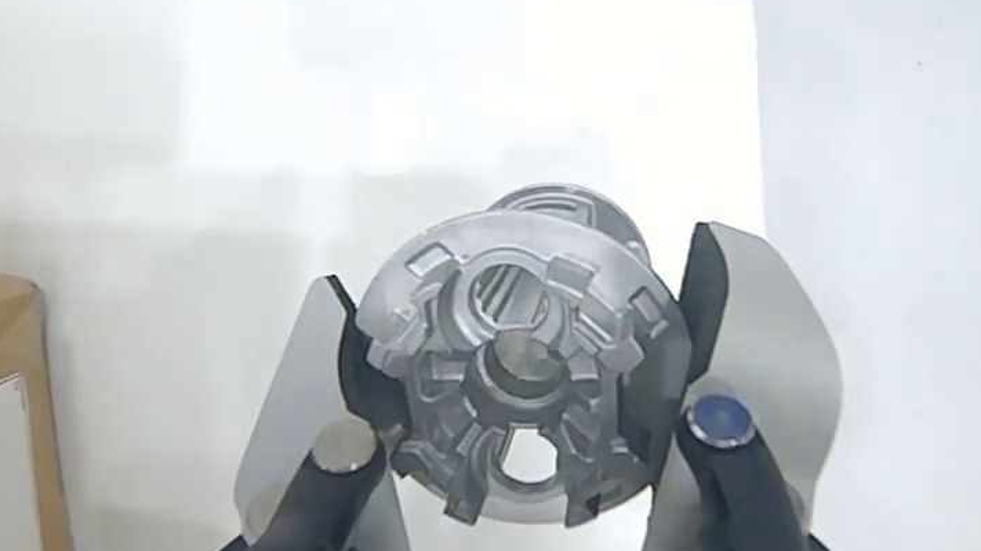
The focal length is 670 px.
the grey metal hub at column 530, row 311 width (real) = 4.6cm
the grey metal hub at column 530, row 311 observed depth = 10.7cm
